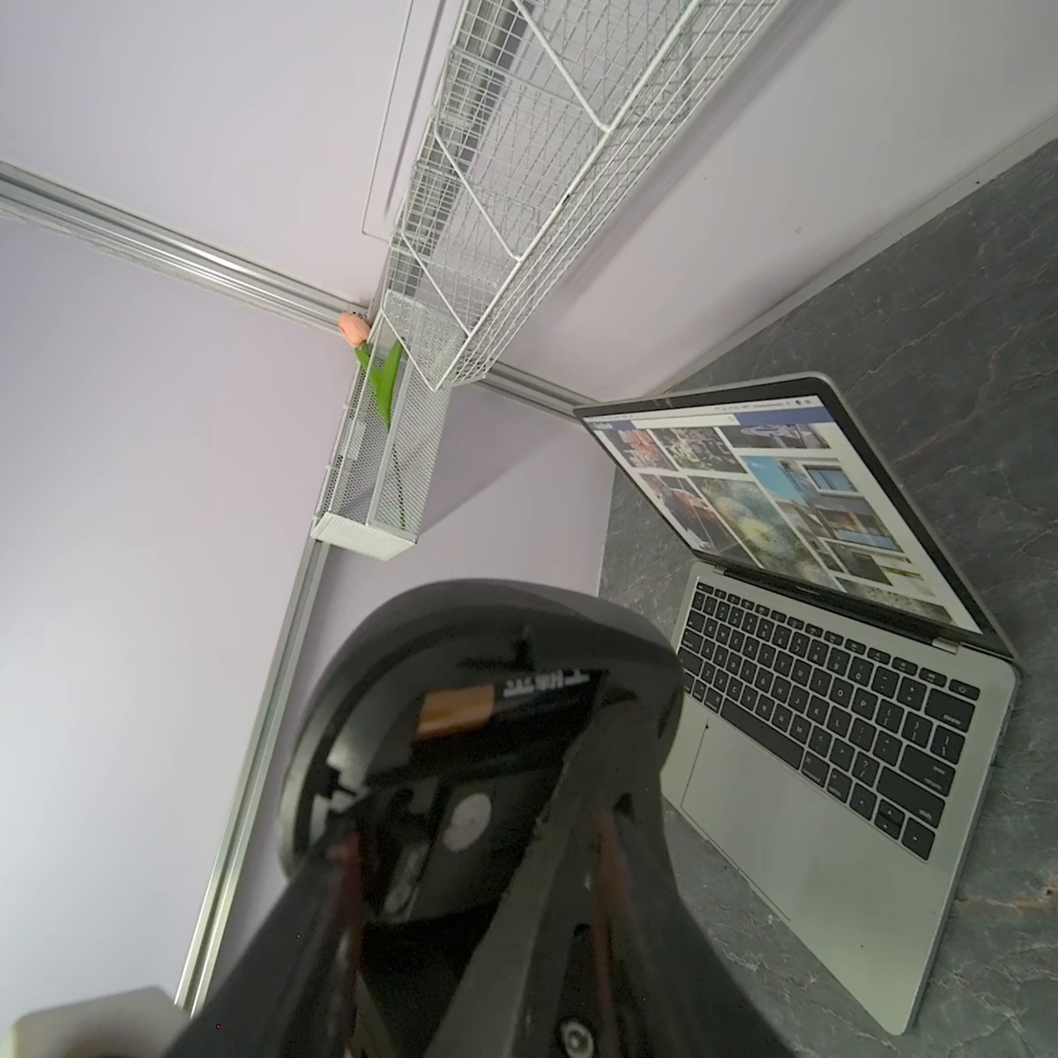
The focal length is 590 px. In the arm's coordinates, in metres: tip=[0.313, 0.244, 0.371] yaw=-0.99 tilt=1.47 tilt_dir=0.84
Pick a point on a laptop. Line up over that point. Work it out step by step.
Laptop: at (847, 659)
Where the gripper would land: (476, 852)
Error right in the image ≈ -0.142 m (measured in the arm's xy plane; from this camera angle, the point appears right of the landing spot)
Error up in the image ≈ 0.220 m
Image right, in the arm's axes = (cos(yaw), sin(yaw)) = (cos(-0.99), sin(-0.99)) = (0.549, -0.836)
Image up, in the arm's axes = (-sin(yaw), cos(yaw)) = (0.836, 0.549)
Move = error right × image right + error up × image up = -0.142 × (0.549, -0.836) + 0.220 × (0.836, 0.549) = (0.106, 0.239) m
Goal = tip + move = (0.313, 0.244) + (0.106, 0.239) = (0.419, 0.483) m
Length of the move = √(0.106² + 0.239²) = 0.261 m
Lined up to begin with (within 0.02 m)? 0.261 ≥ 0.02, so no
